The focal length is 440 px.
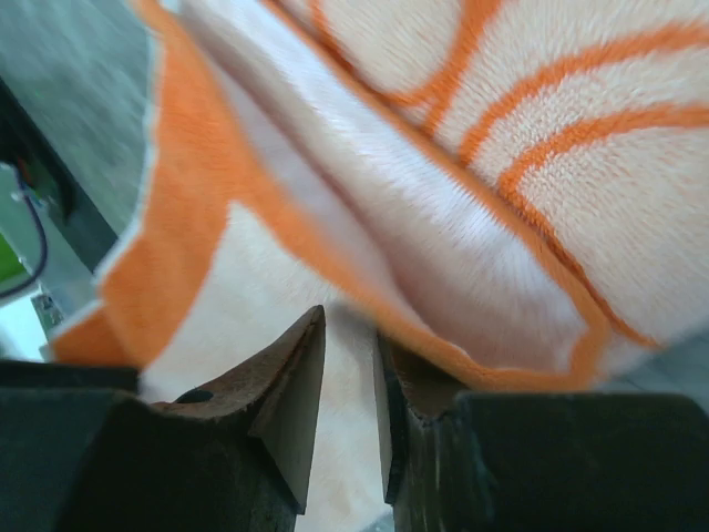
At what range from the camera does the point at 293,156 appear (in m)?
0.139

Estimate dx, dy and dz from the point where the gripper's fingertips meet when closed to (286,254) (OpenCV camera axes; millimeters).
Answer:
(-24, -22, 15)

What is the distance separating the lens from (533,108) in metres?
0.094

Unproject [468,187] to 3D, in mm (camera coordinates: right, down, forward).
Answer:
(26, -19, 109)

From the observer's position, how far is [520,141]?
0.322ft

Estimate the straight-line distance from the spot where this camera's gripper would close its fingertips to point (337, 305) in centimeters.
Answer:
0.8

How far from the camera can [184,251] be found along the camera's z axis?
20.6 centimetres

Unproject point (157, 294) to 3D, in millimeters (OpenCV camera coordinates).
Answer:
(-105, 16, 222)

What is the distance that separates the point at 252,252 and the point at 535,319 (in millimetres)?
114

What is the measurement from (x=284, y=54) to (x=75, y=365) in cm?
18.4

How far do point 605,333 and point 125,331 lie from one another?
220mm

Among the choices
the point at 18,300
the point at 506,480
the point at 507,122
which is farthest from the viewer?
the point at 18,300

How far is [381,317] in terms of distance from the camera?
0.126m

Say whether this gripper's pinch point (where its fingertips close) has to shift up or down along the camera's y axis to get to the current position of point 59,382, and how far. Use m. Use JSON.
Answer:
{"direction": "down", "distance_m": 0.039}

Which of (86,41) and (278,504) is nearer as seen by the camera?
(278,504)

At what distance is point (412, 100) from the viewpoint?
111 mm

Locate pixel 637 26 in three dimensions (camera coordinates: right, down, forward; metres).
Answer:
(0.049, -0.042, 0.076)

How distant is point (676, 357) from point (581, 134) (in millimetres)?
56

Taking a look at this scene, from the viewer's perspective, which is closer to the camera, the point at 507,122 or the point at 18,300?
the point at 507,122

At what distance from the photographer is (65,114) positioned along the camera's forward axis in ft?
0.973

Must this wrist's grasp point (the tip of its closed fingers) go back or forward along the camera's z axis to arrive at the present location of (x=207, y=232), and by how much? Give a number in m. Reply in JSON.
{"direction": "forward", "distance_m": 0.042}

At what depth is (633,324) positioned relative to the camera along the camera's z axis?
9.9cm

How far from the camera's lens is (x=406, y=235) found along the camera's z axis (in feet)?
0.411

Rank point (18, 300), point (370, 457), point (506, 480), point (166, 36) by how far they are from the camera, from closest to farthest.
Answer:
point (506, 480) < point (166, 36) < point (370, 457) < point (18, 300)

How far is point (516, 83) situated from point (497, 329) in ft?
0.200

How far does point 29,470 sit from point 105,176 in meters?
0.320

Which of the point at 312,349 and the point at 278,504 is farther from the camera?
the point at 312,349
